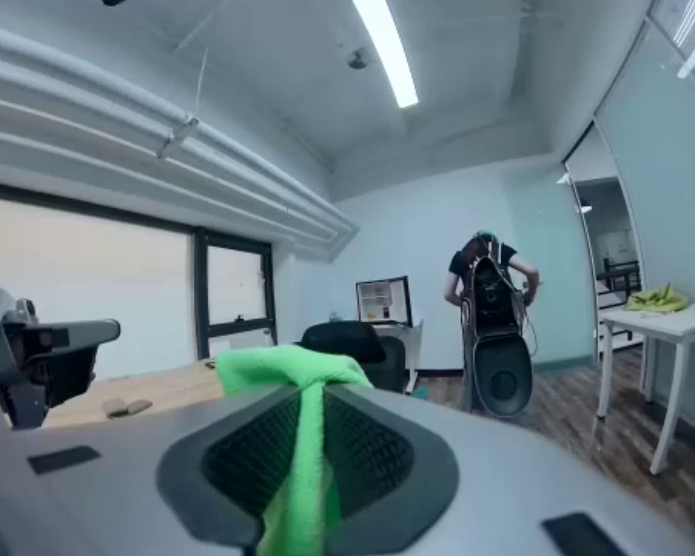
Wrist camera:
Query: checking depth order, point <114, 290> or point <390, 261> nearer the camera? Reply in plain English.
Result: Point <114, 290> and point <390, 261> differ in depth, and the closer of them is point <114, 290>.
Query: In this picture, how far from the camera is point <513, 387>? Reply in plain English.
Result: From the lens, point <513, 387> is about 117.2 cm away.
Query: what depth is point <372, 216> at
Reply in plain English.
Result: The camera depth at point <372, 216> is 320.5 cm.
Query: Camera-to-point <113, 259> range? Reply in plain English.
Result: Relative to the camera, point <113, 259> sits at a depth of 109.0 cm.
